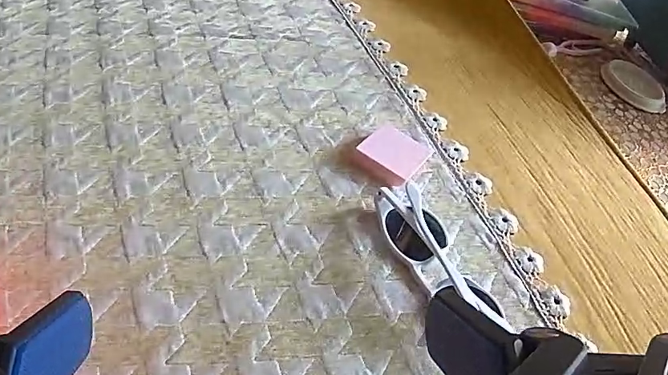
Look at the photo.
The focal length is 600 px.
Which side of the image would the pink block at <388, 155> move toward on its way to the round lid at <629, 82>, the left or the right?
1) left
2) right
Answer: 2)
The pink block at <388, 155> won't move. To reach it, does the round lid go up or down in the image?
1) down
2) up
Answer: 1)
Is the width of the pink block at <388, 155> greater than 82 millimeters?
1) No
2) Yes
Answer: 1)
